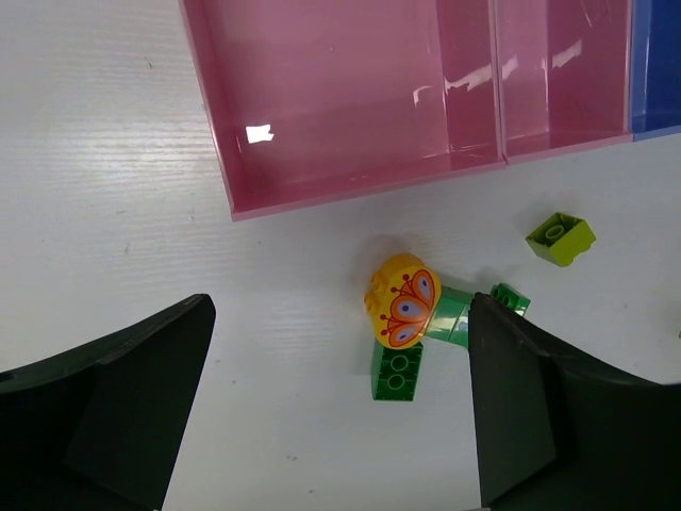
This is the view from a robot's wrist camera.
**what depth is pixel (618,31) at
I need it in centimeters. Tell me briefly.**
The scene depth at pixel (618,31) is 22.1 cm.

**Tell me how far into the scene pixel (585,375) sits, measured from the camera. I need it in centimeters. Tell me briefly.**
Measured from the camera, pixel (585,375) is 7.2 cm away.

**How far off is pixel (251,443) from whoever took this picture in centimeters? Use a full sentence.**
From where the picture was taken, pixel (251,443) is about 34.0 cm away.

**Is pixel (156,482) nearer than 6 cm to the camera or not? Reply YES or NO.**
NO

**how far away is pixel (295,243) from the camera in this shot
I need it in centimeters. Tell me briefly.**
In camera coordinates, pixel (295,243) has a depth of 29.8 cm.

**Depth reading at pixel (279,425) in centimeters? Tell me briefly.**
The image puts pixel (279,425) at a depth of 33.8 cm.

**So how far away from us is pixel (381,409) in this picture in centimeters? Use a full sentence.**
From the viewpoint of this photo, pixel (381,409) is 34.5 cm away.

